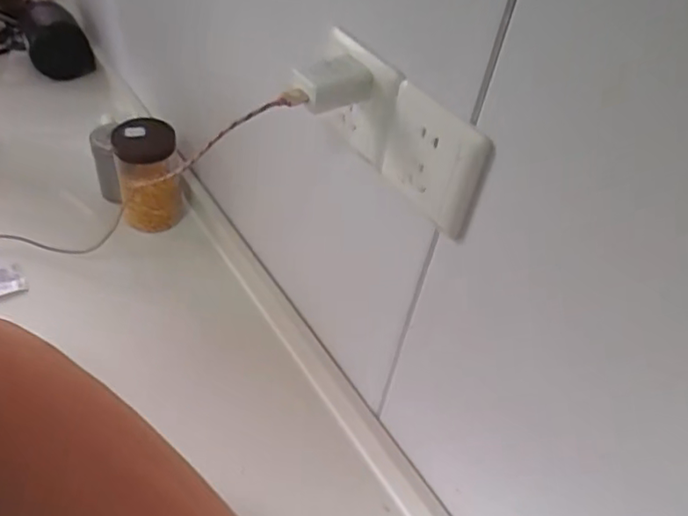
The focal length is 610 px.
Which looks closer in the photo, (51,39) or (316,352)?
(316,352)

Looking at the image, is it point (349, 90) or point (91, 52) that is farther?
point (91, 52)

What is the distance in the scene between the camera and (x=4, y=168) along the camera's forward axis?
0.93 m

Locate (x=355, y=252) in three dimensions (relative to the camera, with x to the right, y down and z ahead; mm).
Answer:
(12, -6, 695)

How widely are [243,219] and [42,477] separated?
1.807 feet

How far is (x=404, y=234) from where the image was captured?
62.7 centimetres

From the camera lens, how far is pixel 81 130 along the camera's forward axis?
3.193 feet

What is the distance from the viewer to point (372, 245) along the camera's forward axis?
0.67m

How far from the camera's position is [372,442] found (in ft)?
2.18

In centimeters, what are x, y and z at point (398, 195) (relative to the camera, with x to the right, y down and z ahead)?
(4.0, -4.6, 46.2)

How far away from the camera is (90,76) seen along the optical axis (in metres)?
1.08

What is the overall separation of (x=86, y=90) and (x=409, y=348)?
809 millimetres

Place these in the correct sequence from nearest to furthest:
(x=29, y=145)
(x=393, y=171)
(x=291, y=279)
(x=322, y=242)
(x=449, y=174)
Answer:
(x=449, y=174) → (x=393, y=171) → (x=322, y=242) → (x=291, y=279) → (x=29, y=145)

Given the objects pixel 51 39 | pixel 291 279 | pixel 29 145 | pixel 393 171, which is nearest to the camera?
pixel 393 171

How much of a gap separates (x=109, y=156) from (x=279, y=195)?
1.002 ft

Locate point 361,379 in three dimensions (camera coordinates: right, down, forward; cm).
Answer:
(2.3, 16.6, 83.4)

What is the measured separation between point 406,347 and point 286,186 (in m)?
0.21

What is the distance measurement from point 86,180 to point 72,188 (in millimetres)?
24

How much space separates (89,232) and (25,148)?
0.849 feet

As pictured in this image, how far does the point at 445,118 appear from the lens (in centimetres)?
40.4

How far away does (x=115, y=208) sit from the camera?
0.87 metres

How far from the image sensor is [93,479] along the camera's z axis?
21.4cm

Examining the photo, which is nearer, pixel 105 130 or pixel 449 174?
pixel 449 174
